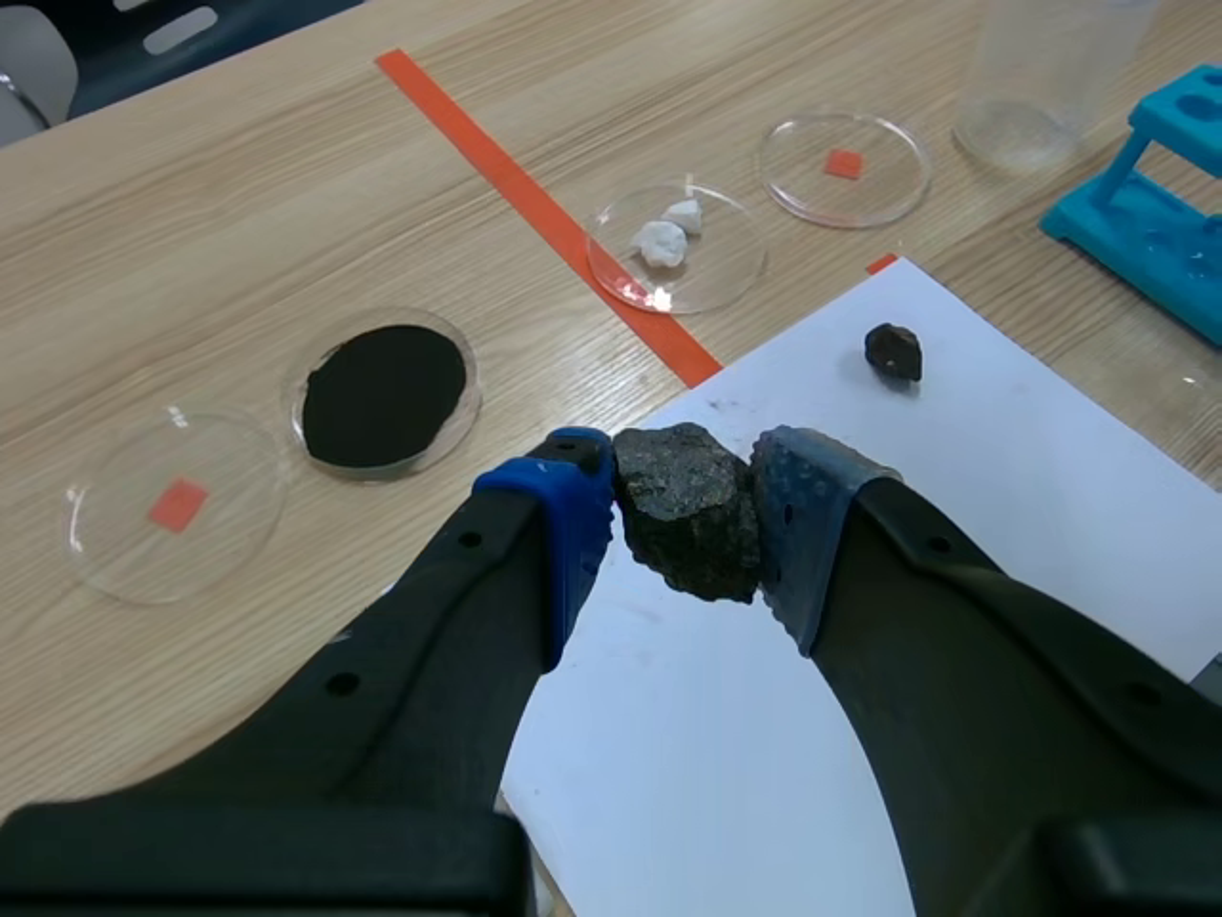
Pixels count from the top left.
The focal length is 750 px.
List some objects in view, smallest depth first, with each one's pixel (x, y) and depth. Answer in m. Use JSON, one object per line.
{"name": "white paper sheet", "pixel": [680, 757], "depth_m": 0.261}
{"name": "clear petri dish", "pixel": [184, 499], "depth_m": 0.318}
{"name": "clear petri dish", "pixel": [388, 394], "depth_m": 0.339}
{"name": "black powder", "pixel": [384, 394], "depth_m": 0.339}
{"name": "clear plastic cup", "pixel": [1041, 73], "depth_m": 0.367}
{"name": "white rock", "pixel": [661, 243], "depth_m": 0.368}
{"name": "white rock", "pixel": [688, 214], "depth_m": 0.380}
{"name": "clear petri dish", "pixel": [728, 256], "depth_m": 0.380}
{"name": "clear petri dish", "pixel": [825, 167], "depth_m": 0.412}

